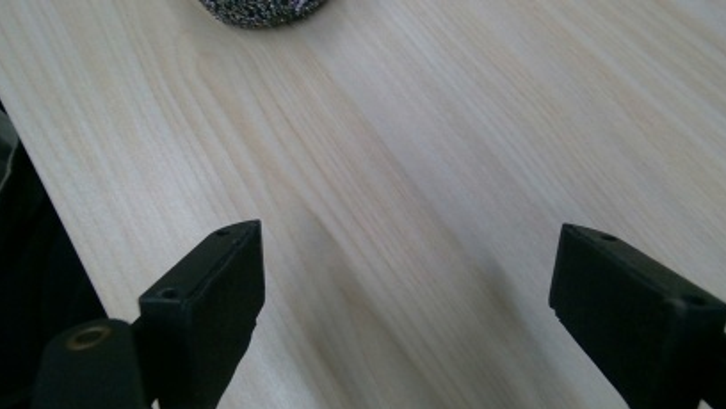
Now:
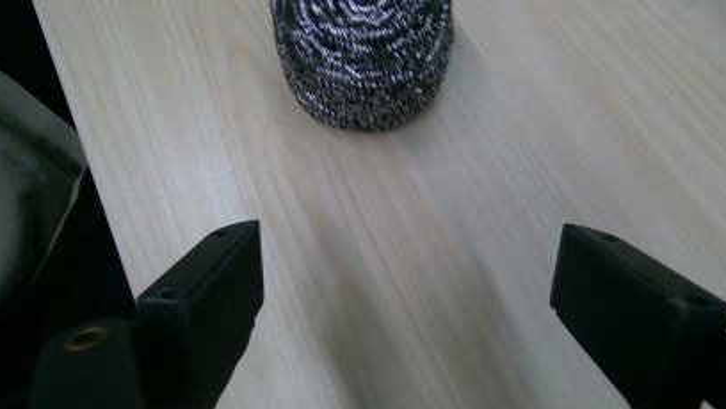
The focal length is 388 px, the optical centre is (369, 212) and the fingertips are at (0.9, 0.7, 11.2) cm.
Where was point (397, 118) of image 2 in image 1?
[300, 7]
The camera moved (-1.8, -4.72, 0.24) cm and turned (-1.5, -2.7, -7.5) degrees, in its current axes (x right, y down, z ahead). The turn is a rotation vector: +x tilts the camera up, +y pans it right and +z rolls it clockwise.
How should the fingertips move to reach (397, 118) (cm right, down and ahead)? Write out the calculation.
In image 1: (300, 7)
Lens distortion: small
Corrected for the turn = (300, 7) rotated by (1.5, 2.7, 7.5) degrees = (346, -11)
Shift in y = -11 - 118 = -129 px
Pixels from centre = -11 - 212 = -223 px
Depth = (focal length * move down - pixels from centre * move ahead) / shift = (388 * (-4.72) - (-223) * 0.24) / (-129) = (-1831.36 - (-53.52)) / (-129) = -1777.84 / (-129) = 13.8 cm
Right of the camera = (x - centre x) * depth / focal length = (397 - 369) * 13.8 / 388 = 1.0 cm
Down from the camera = (y - centre y) * depth / focal length = (118 - 212) * 13.8 / 388 = -3.3 cm
From the fingertips = (right, down, depth) - fingertips = (1.0, -3.3, 13.8) - (0.9, 0.7, 11.2) = (0.1, -4.0, 2.6) cm
If I closed now, would that point be between the fingertips? no
